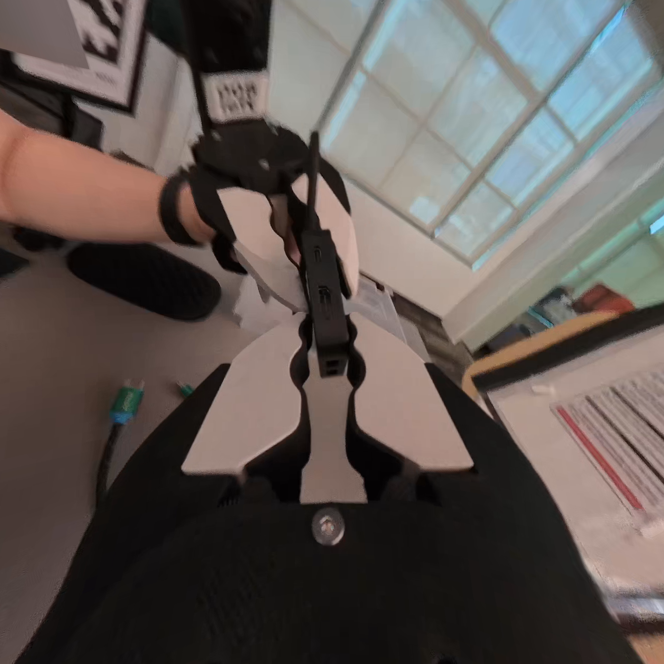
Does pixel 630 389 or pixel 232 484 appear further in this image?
pixel 630 389

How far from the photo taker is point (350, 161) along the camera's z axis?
8.465 feet

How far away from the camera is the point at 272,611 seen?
41 millimetres

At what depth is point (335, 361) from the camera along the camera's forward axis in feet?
0.39

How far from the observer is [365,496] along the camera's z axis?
35.9 cm

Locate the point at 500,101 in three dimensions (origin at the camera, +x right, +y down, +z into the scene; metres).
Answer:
(1.443, -1.973, 2.385)

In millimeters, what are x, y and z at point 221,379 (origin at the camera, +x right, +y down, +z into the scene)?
(-35, 15, 88)

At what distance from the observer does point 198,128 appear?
7.732ft

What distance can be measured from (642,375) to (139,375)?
0.57 m

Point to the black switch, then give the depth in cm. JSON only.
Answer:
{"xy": [325, 309], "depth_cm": 11.3}

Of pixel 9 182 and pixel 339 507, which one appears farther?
pixel 9 182

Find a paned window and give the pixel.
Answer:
(503, 125)

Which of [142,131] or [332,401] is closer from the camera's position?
[332,401]

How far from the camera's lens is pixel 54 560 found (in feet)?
0.62

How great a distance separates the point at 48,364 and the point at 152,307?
0.419 feet

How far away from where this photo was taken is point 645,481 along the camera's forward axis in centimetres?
27.0

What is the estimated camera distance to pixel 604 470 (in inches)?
11.51

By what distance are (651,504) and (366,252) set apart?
2.99m

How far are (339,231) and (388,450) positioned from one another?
13.1 cm
